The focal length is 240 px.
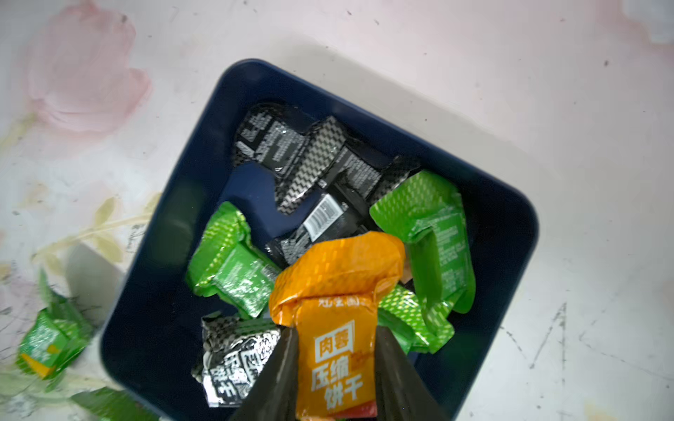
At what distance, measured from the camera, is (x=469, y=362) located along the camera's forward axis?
12.4 centimetres

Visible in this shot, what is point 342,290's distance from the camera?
94 millimetres

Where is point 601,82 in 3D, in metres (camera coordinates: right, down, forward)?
(0.195, -0.084, 0.172)

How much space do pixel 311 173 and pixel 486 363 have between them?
0.180 m

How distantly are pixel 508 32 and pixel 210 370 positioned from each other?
299 mm

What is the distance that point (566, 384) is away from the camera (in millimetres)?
168

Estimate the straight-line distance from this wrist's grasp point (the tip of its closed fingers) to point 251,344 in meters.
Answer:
0.071

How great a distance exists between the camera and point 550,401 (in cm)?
16.8

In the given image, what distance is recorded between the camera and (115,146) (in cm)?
19.6

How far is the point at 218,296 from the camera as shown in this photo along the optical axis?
18.6cm

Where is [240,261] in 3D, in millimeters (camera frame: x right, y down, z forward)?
(-64, 35, 164)

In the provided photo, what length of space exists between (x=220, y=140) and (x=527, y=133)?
0.717ft

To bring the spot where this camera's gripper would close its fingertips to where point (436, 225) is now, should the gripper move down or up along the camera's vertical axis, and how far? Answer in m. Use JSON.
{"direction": "up", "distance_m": 0.041}

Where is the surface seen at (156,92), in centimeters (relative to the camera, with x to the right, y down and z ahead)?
(-14.6, -8.8, 19.4)

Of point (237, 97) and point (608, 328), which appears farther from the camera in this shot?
point (608, 328)

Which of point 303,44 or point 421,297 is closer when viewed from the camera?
point 421,297

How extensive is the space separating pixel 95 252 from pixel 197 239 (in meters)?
0.092

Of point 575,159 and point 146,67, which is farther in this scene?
point 146,67

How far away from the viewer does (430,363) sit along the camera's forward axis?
6.10 inches

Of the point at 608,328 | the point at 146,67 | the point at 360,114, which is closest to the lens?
the point at 360,114

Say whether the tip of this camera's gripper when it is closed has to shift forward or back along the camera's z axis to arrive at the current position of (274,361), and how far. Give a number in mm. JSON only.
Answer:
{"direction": "back", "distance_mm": 21}

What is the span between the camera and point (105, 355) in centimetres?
13.2

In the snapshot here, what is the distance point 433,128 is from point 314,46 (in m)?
0.110

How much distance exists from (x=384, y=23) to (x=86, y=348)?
1.121 ft

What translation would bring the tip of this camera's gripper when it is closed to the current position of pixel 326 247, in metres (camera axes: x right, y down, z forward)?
(-0.003, -0.035, 0.001)

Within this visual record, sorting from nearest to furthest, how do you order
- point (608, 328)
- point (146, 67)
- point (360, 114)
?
1. point (360, 114)
2. point (608, 328)
3. point (146, 67)

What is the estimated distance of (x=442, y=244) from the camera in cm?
13.7
